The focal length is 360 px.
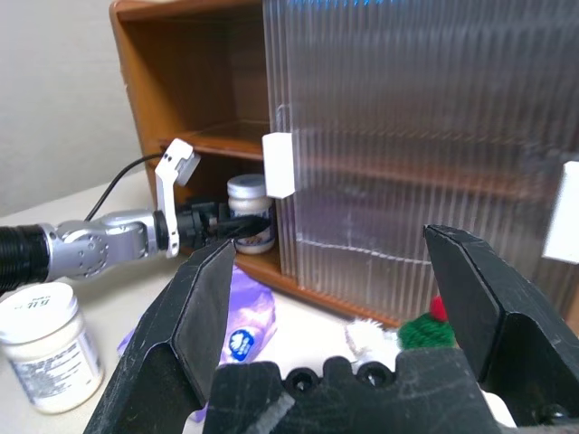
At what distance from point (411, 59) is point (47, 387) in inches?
13.81

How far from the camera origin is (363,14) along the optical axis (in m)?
0.242

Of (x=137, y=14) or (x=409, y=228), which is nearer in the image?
(x=409, y=228)

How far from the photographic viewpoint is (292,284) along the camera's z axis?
36.9 cm

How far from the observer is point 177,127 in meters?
0.470

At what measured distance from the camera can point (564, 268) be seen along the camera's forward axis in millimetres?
230

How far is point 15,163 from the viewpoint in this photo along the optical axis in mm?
873

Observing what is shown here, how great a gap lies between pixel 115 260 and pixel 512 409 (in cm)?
35.4

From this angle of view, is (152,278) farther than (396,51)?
Yes

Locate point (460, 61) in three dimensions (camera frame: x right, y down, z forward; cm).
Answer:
(11.2, -9.9, 22.4)

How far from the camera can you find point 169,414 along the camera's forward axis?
0.068 m

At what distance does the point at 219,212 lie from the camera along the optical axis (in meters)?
0.412

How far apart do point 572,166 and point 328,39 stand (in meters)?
0.178

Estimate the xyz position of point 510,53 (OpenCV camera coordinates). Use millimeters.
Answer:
(134, -97, 209)

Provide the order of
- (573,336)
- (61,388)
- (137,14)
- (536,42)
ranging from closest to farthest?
(573,336) → (536,42) → (61,388) → (137,14)

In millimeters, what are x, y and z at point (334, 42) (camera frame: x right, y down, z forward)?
(36, -129, 261)

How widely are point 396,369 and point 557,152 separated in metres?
0.220

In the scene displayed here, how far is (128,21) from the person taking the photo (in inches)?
15.30

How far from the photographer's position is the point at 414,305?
0.298 m

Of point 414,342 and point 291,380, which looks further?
point 414,342

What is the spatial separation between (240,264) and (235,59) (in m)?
0.310

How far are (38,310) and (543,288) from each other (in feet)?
1.171

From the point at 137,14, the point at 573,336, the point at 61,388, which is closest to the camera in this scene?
the point at 573,336
